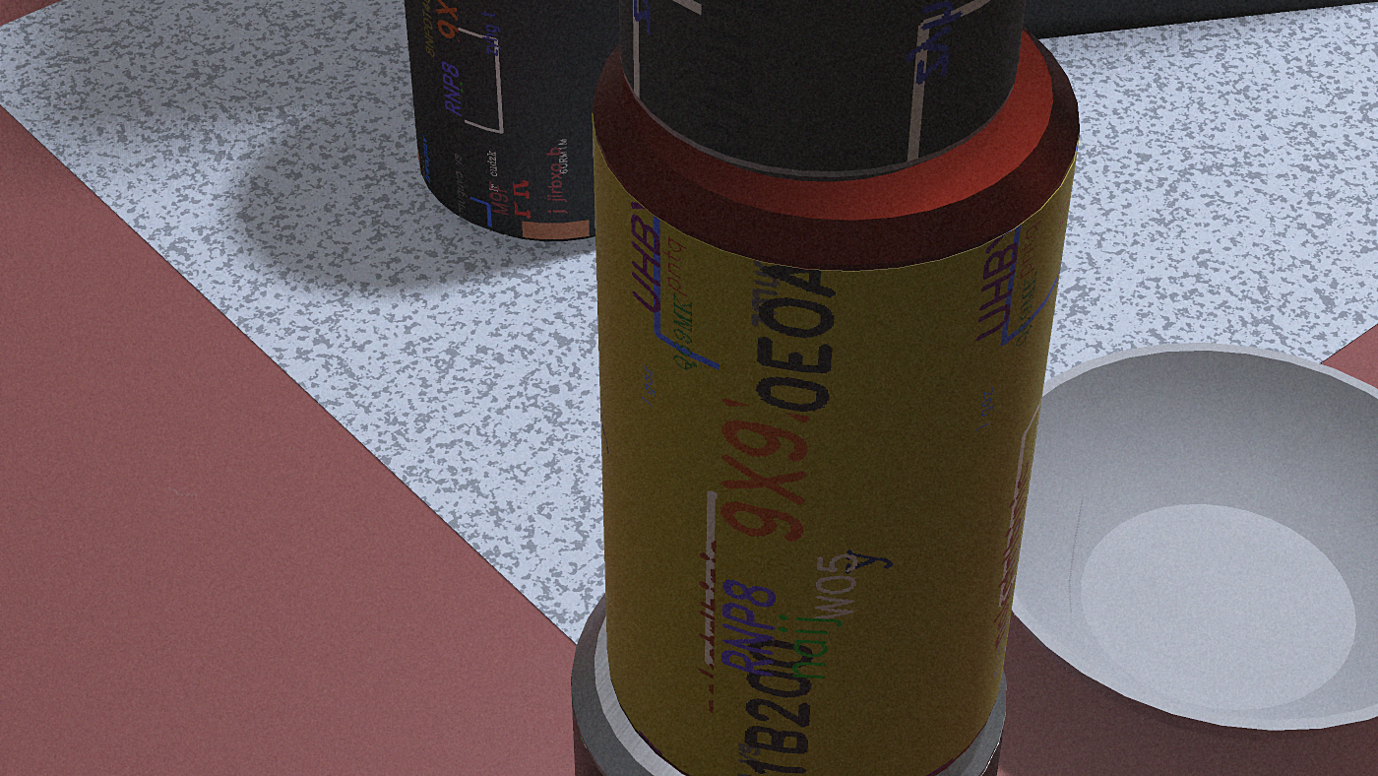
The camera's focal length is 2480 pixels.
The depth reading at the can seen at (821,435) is 33.4 centimeters.
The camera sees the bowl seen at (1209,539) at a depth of 63.1 centimeters.
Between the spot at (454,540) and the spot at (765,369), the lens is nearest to the spot at (765,369).
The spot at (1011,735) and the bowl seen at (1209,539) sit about 8.2 centimeters from each other.
